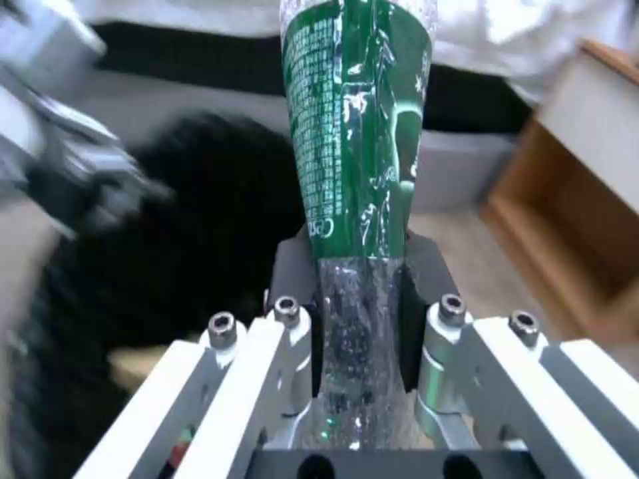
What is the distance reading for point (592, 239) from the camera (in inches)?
39.70

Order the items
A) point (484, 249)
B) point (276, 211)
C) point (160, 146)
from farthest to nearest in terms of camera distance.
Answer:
point (484, 249)
point (276, 211)
point (160, 146)

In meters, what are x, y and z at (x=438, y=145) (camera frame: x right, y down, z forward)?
(0.303, -0.183, 0.826)

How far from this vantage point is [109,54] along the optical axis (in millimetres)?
560

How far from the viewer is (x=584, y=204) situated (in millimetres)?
1029

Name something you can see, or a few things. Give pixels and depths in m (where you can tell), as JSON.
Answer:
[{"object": "bottle", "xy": [353, 134]}, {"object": "bin", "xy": [200, 233], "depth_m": 0.297}]

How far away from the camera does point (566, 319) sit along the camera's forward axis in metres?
0.820

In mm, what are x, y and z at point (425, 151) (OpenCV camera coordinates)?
(264, -168, 807)

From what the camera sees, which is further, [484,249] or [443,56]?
[484,249]

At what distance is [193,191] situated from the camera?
280 millimetres

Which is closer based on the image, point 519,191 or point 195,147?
point 195,147

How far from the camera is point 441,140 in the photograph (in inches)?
32.94

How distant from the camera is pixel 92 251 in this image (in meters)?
0.236

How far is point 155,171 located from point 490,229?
0.999 meters

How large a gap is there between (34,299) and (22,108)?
0.316ft

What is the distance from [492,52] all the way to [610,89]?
0.277 meters

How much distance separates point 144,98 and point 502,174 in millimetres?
962

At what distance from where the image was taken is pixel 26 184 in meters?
0.186
